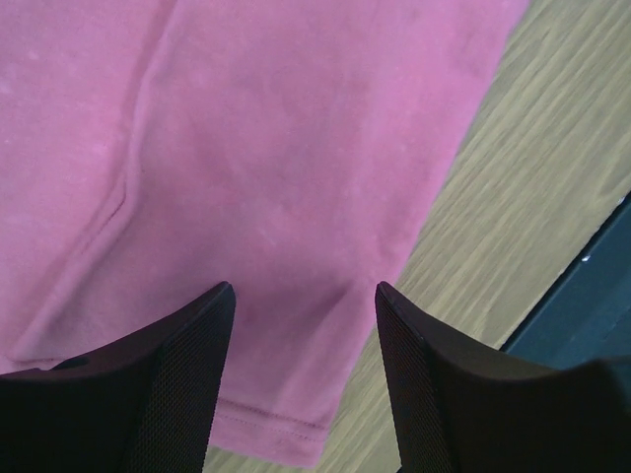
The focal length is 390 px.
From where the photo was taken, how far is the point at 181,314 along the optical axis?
10.7cm

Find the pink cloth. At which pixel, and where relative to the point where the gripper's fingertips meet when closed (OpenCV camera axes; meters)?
(296, 148), offset (-0.002, -0.054, -0.004)

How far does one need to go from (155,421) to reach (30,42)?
0.364 ft

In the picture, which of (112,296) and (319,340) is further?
(319,340)

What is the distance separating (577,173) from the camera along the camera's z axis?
0.202 metres

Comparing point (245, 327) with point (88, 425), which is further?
point (245, 327)

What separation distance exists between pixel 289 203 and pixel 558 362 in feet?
0.694

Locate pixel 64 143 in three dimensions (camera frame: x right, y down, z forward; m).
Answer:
(-0.079, -0.031, 0.120)

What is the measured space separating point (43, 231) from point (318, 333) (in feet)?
0.367

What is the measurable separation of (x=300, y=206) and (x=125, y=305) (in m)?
0.075

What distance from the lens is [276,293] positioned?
0.522 ft

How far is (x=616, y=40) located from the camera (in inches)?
7.25

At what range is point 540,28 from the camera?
0.168 meters

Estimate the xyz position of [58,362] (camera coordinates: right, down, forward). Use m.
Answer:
(-0.094, 0.044, 0.138)

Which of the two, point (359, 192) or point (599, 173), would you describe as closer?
point (359, 192)

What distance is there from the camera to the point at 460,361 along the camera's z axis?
0.073m

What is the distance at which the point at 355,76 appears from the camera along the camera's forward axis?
0.476 feet

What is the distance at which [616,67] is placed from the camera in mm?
189
